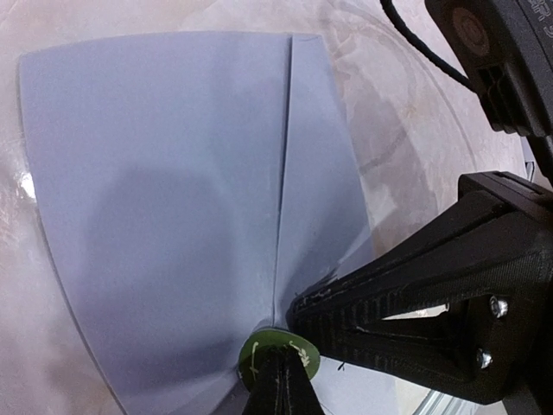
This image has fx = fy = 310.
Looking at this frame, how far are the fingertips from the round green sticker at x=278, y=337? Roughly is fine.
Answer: approx. 0.01 m
